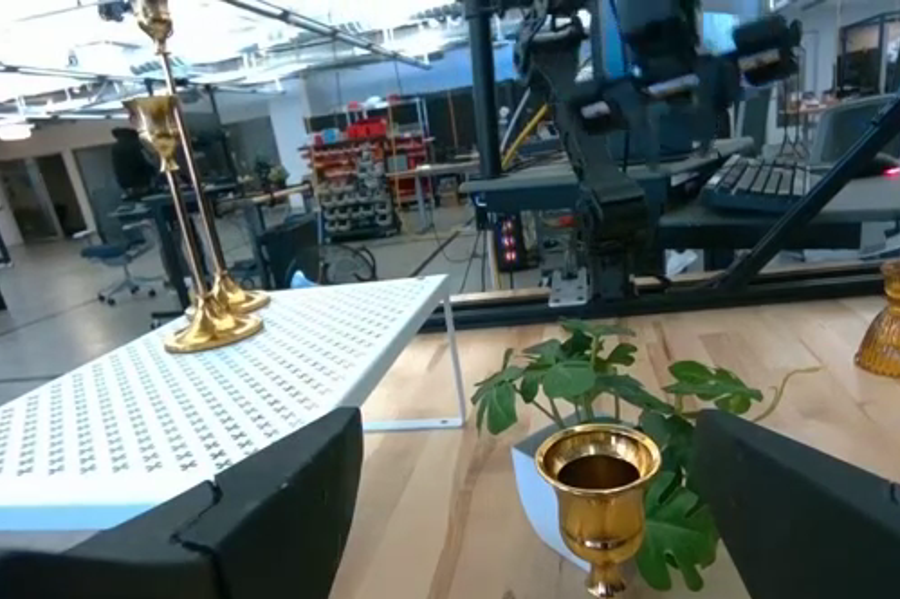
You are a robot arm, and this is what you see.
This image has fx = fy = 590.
remaining fingertip advance to the brass candle stick holder located at 599,459?
Answer: Approx. 1.7 inches
Distance of the stemmed holder located at 242,300 from the gripper fingertips?
Answer: Approx. 16.0 inches
what's the side-to-side gap from the fingers to the brass candle stick holder located at 599,459
Answer: 0.9 inches right
